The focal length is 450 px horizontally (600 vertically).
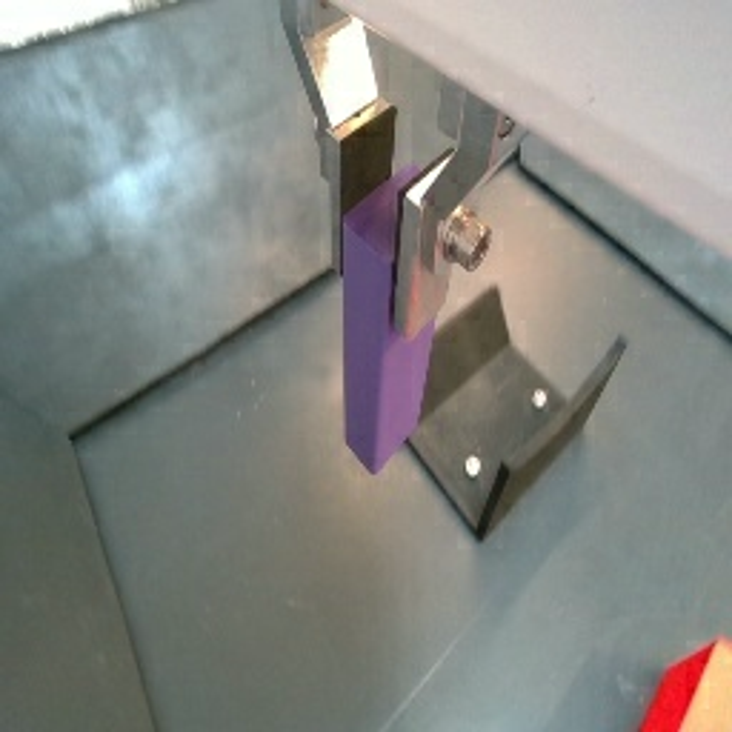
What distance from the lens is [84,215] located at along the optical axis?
1.103 ft

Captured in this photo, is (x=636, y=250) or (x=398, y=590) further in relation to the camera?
(x=636, y=250)

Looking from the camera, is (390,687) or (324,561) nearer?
(390,687)

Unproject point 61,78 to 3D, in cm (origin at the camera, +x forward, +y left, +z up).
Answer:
(33.0, 22.1, 16.3)

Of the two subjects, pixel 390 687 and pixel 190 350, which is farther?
pixel 190 350

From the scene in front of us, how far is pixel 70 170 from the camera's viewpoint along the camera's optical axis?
333 mm

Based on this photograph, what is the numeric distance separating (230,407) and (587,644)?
27.7cm

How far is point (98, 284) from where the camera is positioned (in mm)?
340

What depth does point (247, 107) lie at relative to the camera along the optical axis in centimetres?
38.9

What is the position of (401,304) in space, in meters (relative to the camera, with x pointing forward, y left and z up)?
(0.134, -0.013, 0.014)

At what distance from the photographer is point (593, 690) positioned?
0.858 feet

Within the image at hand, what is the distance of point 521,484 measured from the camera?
293mm

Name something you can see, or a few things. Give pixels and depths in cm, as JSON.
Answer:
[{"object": "purple block", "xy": [381, 330], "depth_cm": 15.0}]

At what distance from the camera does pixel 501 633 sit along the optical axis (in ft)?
0.91

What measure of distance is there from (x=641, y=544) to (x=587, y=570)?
4.5 centimetres

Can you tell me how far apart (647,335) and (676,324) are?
0.111 feet

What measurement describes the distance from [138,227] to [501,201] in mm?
365

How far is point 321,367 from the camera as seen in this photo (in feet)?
1.24
